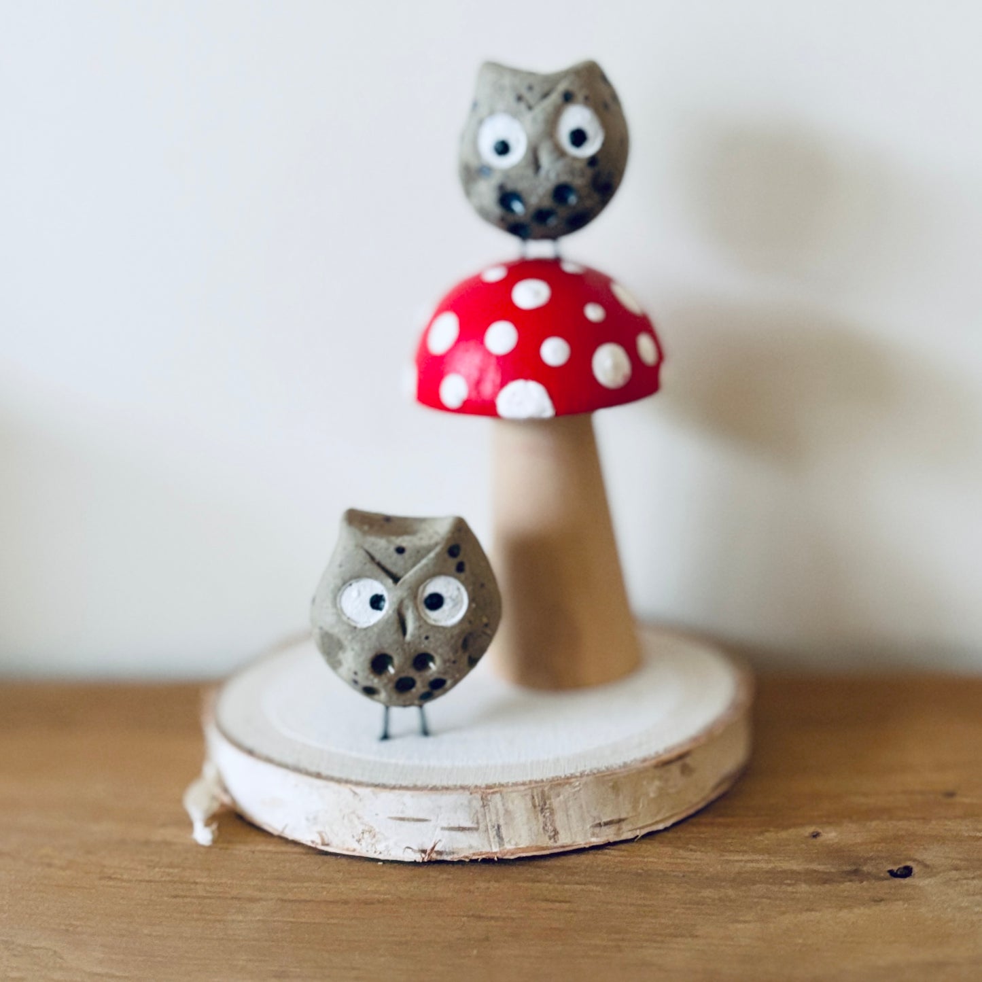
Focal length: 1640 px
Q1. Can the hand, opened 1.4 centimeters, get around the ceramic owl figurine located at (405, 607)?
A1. no

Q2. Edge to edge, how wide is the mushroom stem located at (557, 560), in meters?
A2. about 0.025 meters

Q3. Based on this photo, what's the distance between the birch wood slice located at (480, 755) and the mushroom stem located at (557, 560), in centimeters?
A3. about 4.5 centimeters

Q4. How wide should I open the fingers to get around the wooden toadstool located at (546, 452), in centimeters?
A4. about 4.7 centimeters

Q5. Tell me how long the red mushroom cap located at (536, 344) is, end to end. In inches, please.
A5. about 1.8 inches

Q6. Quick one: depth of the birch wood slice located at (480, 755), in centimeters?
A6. about 31.0 centimeters

